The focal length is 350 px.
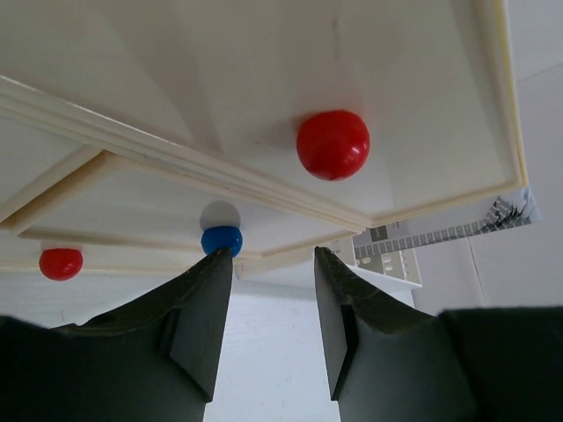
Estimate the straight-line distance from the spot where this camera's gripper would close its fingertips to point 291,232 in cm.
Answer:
4.2

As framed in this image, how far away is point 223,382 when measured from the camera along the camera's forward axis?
28.7 cm

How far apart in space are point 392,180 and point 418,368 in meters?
0.10

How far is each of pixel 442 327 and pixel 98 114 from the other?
0.07 meters

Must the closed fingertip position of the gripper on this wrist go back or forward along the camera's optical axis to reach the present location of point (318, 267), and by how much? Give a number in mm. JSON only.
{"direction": "back", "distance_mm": 25}

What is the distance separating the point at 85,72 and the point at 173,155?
3.3cm

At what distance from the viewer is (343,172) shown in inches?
3.50

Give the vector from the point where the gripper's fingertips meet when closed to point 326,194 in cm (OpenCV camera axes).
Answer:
(2.4, -2.5, -0.5)

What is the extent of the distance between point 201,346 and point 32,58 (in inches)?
3.08

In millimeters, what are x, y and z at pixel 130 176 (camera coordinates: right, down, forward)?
(-43, -11, 96)

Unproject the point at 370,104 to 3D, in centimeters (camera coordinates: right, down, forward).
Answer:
(2.1, -2.6, 8.1)

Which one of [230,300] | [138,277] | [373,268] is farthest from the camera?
[373,268]

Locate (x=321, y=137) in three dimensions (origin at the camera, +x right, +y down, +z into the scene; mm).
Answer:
(9, -19, 85)

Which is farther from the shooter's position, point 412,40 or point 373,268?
point 373,268

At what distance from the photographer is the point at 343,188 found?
14.0 centimetres

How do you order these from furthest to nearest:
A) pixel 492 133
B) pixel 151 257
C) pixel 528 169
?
pixel 528 169, pixel 151 257, pixel 492 133

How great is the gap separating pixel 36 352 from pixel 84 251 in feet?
0.52

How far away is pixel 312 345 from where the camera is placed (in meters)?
0.41

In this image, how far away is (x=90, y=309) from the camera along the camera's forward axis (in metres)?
0.22

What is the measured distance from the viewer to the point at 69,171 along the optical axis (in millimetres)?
91

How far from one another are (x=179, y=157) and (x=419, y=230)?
13.61 inches

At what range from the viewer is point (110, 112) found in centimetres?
7.1

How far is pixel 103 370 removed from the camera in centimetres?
5.2

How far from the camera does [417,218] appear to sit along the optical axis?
15.23 inches

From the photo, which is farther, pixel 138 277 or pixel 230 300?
pixel 230 300

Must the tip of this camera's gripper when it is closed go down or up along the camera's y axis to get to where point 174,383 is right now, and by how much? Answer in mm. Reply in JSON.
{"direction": "down", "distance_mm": 21}

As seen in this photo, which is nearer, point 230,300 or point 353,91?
point 353,91
